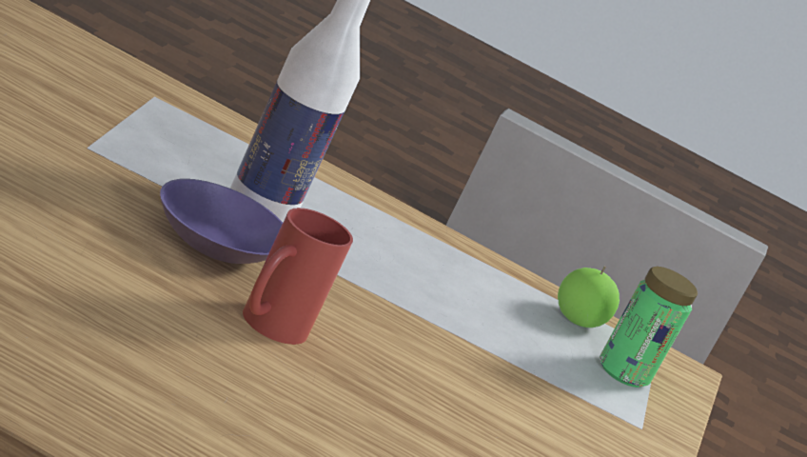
Prompt: What's the z-distance of the jar at (648, 327) from the camera, in meters? Return JSON.
Response: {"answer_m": 1.97}

Prompt: How far is the bowl at (220, 221) from me, looking through this camera, in meters? Return JSON.
Response: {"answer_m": 1.91}

Prompt: Check: the mug at (297, 276) nearer than 4 m to camera? Return JSON.
Response: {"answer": true}

Prompt: Compare the depth of the spot at (527, 179) and the spot at (345, 49); which is closer to the camera? Return JSON.
Response: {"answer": "spot at (345, 49)"}

Prompt: What depth does the camera see the spot at (341, 176) at, in meters? Return JSON.
Response: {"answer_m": 2.19}

